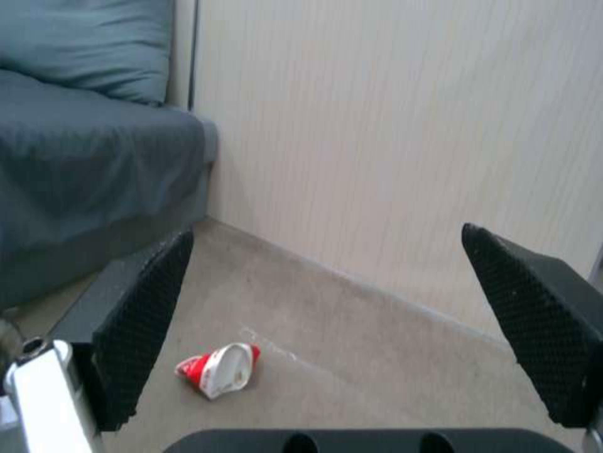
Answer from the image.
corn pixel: Corn not found.
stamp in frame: No.
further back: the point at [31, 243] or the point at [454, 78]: point at [454, 78]
